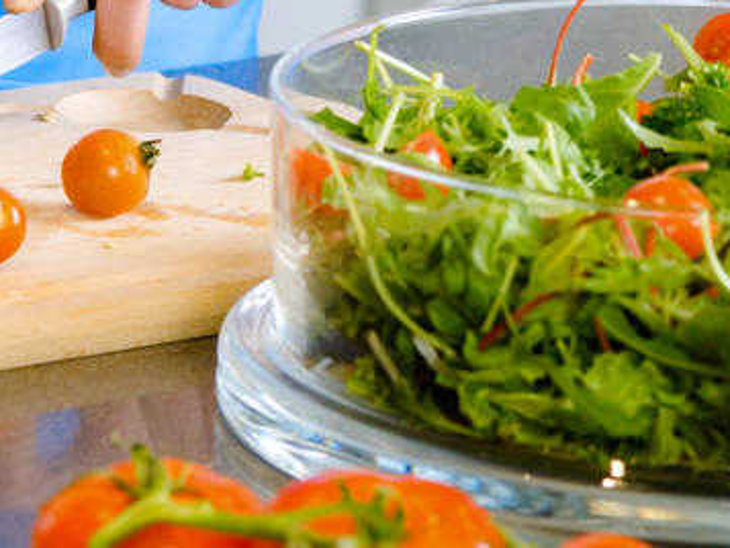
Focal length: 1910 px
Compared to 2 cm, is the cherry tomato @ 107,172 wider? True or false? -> True
